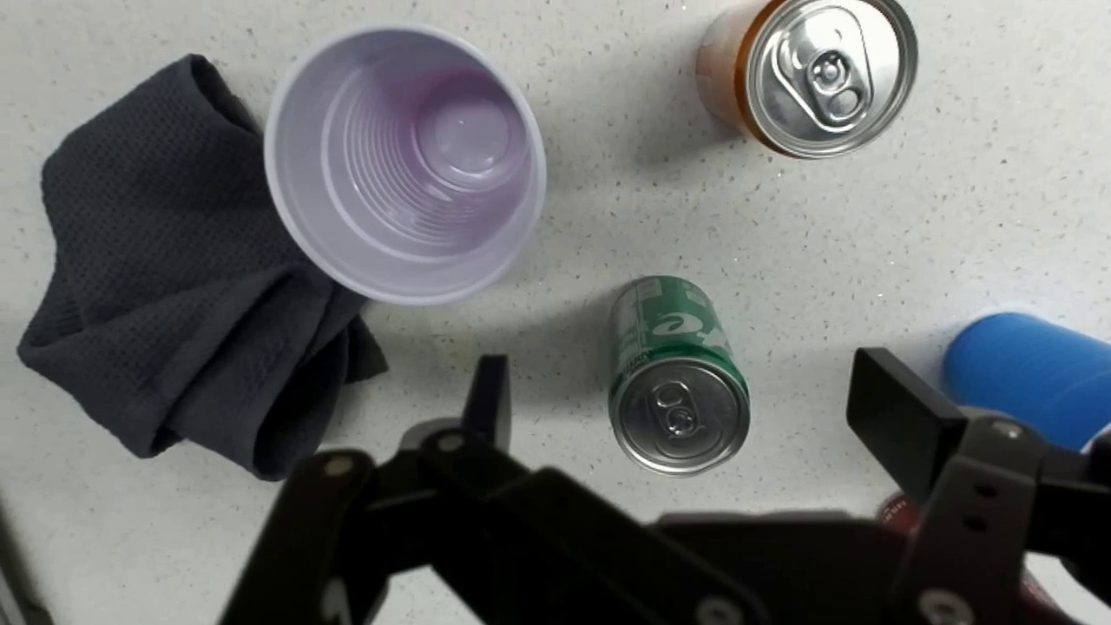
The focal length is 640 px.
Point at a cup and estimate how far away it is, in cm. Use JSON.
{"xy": [406, 174], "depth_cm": 27.0}
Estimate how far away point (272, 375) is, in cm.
31.7
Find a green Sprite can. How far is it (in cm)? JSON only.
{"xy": [677, 389], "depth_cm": 24.8}
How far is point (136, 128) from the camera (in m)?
0.297
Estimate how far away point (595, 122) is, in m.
0.321
